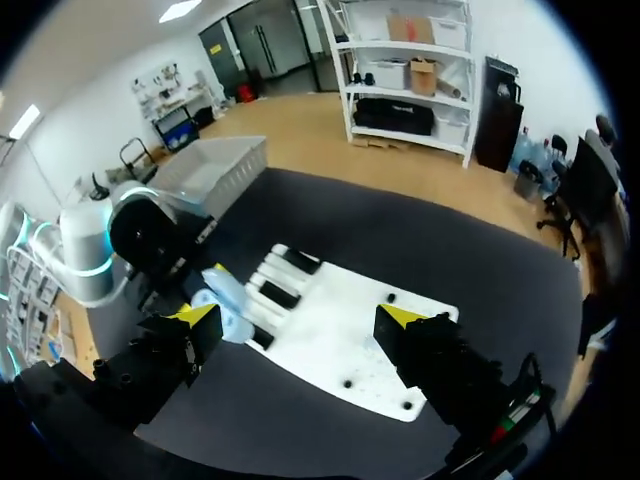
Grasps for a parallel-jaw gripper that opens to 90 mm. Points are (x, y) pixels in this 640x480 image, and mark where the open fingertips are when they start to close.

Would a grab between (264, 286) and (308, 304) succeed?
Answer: Yes

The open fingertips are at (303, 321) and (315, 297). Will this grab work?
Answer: No

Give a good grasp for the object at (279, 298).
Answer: [[275, 313], [289, 286]]

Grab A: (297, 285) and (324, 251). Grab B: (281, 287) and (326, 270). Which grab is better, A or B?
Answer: A

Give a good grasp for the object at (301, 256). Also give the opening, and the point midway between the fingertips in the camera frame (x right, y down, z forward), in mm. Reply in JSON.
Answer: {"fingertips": [[296, 276], [311, 253]], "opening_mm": 43, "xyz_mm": [-3, 45, 306]}

